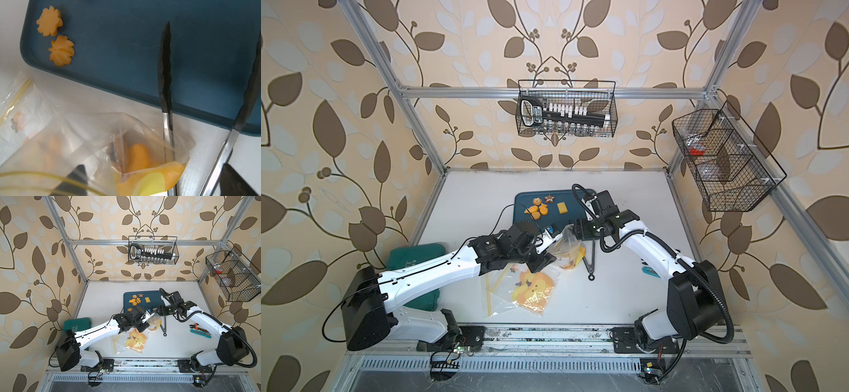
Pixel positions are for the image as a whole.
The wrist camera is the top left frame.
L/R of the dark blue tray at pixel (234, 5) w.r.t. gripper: Right
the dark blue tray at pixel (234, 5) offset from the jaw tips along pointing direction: 0.152 m
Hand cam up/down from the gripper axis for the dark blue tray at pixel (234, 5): Up
